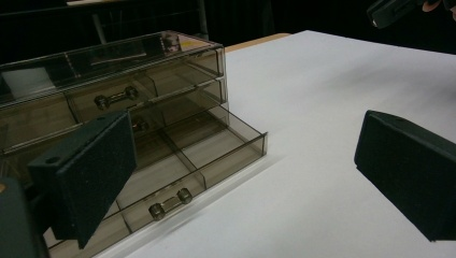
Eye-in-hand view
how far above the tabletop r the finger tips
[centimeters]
10.3

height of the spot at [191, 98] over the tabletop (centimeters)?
6.1

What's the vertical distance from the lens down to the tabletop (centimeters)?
17.1

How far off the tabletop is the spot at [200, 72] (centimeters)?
8.6

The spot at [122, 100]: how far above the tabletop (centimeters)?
8.3

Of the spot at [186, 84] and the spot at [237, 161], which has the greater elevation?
spot at [186, 84]

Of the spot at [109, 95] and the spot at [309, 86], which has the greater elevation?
spot at [109, 95]

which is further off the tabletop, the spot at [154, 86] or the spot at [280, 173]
spot at [154, 86]

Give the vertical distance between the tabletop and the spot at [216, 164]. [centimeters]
2.6

